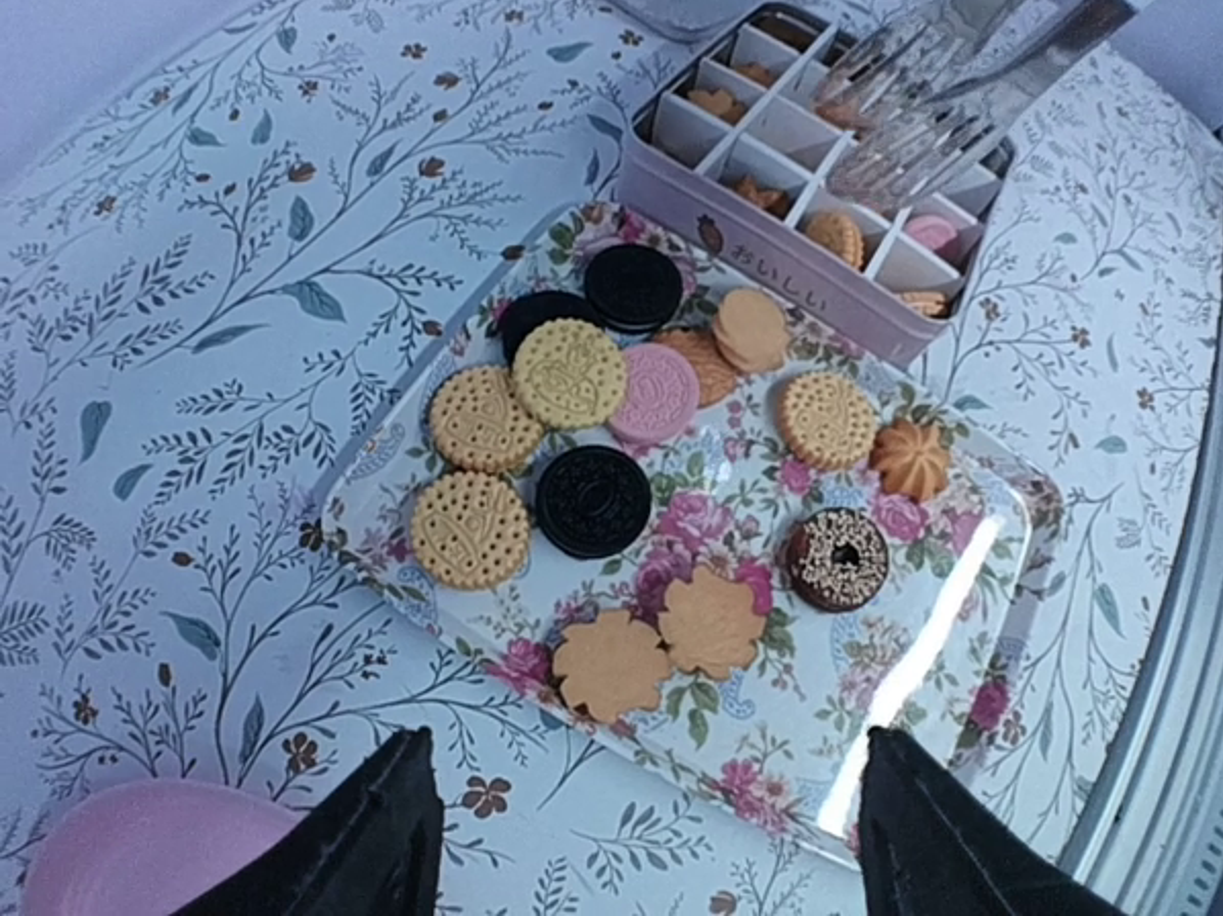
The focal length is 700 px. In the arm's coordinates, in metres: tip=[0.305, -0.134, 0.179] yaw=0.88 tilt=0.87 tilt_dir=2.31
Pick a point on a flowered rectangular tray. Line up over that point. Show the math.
Flowered rectangular tray: pixel (765, 743)
Where the gripper would land: (578, 729)
Gap right in the picture: about 0.076 m
Gap up in the picture: about -0.007 m
Picture right, in the arm's axes = (cos(yaw), sin(yaw)) = (cos(0.88), sin(0.88)) = (0.637, 0.771)
Picture up, in the arm's axes = (-sin(yaw), cos(yaw)) = (-0.771, 0.637)
Move = gap right * picture right + gap up * picture up = 0.076 * (0.637, 0.771) + (-0.007) * (-0.771, 0.637) = (0.054, 0.054) m
New position = tip + move = (0.305, -0.134) + (0.054, 0.054) = (0.359, -0.080) m
Distance to move = sqrt(0.054^2 + 0.054^2) = 0.076 m
Lined up before the move (within 0.02 m)? 0.076 >= 0.02, so no
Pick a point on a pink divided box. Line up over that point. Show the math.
Pink divided box: pixel (739, 232)
Where the gripper would land: (578, 729)
Gap right in the picture: about 0.064 m
Gap up in the picture: about 0.213 m
Picture right, in the arm's axes = (cos(yaw), sin(yaw)) = (cos(0.88), sin(0.88)) = (0.637, 0.771)
Picture up, in the arm's axes = (-sin(yaw), cos(yaw)) = (-0.771, 0.637)
Move = gap right * picture right + gap up * picture up = 0.064 * (0.637, 0.771) + 0.213 * (-0.771, 0.637) = (-0.123, 0.185) m
New position = tip + move = (0.305, -0.134) + (-0.123, 0.185) = (0.182, 0.051) m
Distance to move = sqrt((-0.123)^2 + 0.185^2) = 0.222 m
Lined up before the move (within 0.02 m)? 0.222 >= 0.02, so no
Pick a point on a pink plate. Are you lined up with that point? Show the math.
Pink plate: pixel (144, 845)
Where the gripper would land: (578, 729)
Gap right in the picture: about -0.174 m
Gap up in the picture: about -0.070 m
Picture right, in the arm's axes = (cos(yaw), sin(yaw)) = (cos(0.88), sin(0.88)) = (0.637, 0.771)
Picture up, in the arm's axes = (-sin(yaw), cos(yaw)) = (-0.771, 0.637)
Move = gap right * picture right + gap up * picture up = -0.174 * (0.637, 0.771) + (-0.070) * (-0.771, 0.637) = (-0.057, -0.179) m
New position = tip + move = (0.305, -0.134) + (-0.057, -0.179) = (0.248, -0.313) m
Distance to move = sqrt((-0.057)^2 + (-0.179)^2) = 0.188 m
Lined up (within 0.02 m)? 0.188 >= 0.02, so no
